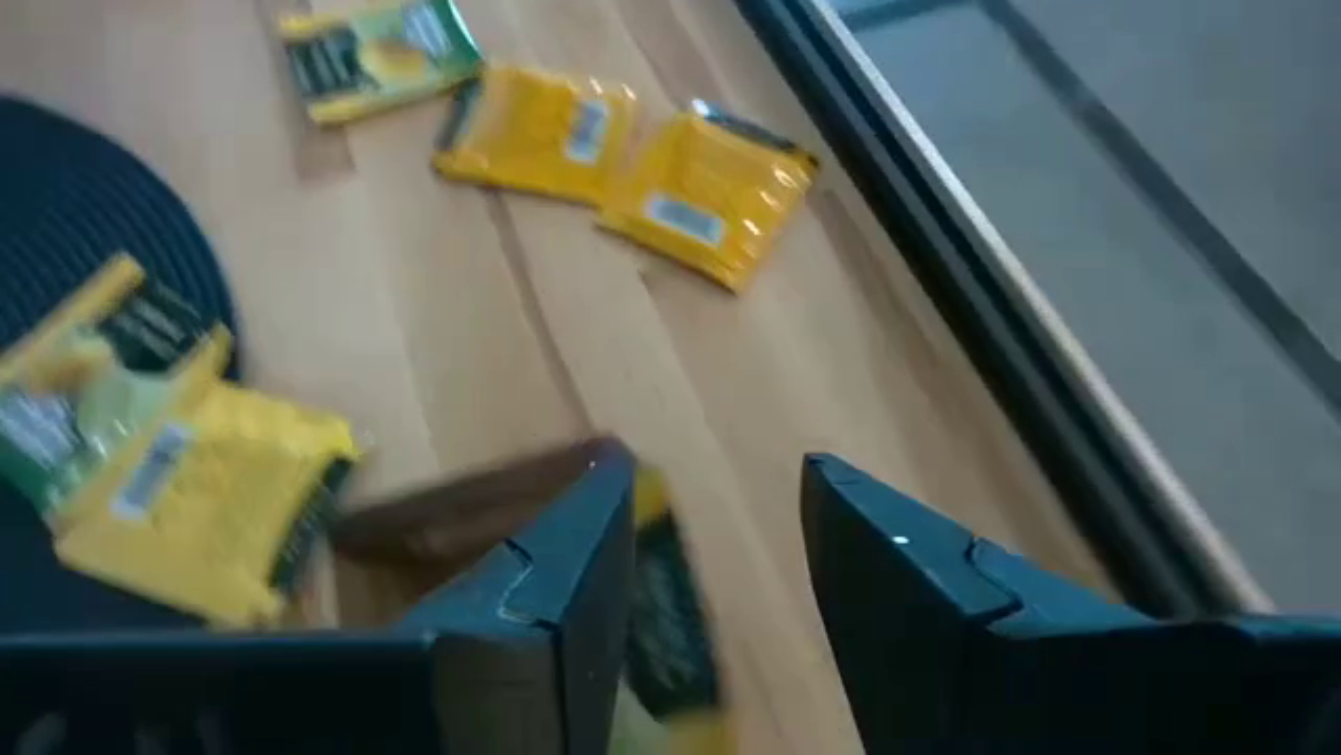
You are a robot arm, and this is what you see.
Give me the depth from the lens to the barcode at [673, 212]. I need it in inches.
10.3 in
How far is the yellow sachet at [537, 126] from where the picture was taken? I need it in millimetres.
278 mm
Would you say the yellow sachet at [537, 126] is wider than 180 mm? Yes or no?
no
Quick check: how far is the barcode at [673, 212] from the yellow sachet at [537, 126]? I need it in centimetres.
7.0 cm
